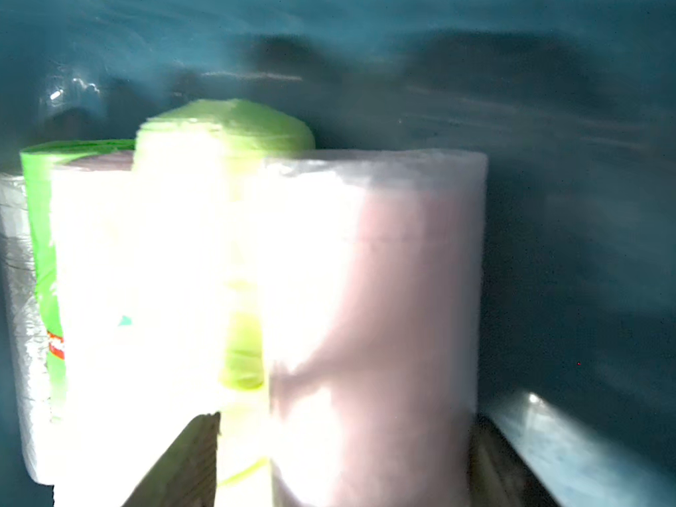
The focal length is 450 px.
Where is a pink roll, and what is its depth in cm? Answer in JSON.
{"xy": [339, 462], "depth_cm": 8.0}
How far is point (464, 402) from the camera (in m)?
0.09
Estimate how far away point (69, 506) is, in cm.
15.2
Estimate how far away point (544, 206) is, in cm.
9.8
